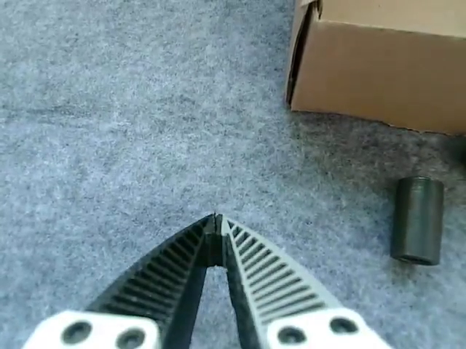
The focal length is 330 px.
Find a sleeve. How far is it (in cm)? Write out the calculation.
Position in the image: (418, 217)
Edge pixels: (414, 262), (421, 177)
Span in pixels = √((421 - 414)² + (262 - 177)²) = 85 px
Actual span ≈ 3.5 cm
Distance = focal length · actual span / span in pixels = 330 · 3.5 / 85 = 13.6 cm
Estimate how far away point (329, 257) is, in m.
0.138
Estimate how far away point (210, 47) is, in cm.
17.8
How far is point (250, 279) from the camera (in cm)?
9.1
